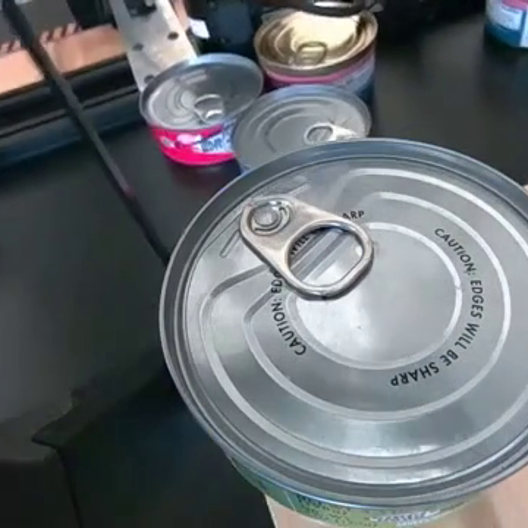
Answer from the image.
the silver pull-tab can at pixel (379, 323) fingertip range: 0.9 in
